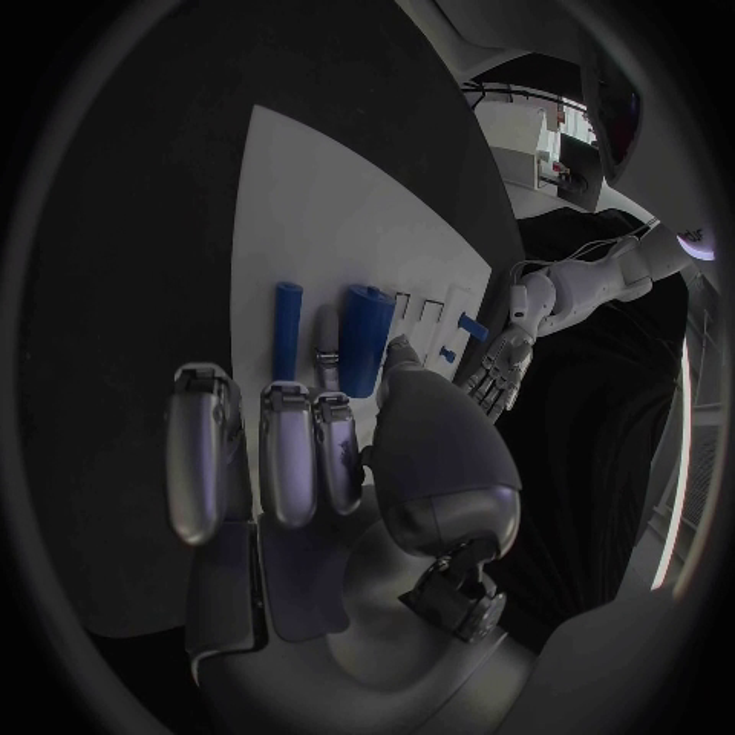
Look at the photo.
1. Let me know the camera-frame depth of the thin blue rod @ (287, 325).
4 in
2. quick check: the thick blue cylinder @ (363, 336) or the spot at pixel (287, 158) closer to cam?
the spot at pixel (287, 158)
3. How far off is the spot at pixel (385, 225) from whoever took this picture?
5 in
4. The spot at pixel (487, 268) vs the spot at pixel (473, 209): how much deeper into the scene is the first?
4 in
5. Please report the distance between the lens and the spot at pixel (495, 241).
12 in
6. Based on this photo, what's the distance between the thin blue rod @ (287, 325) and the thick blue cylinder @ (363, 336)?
2 in
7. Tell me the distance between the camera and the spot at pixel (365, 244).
5 in
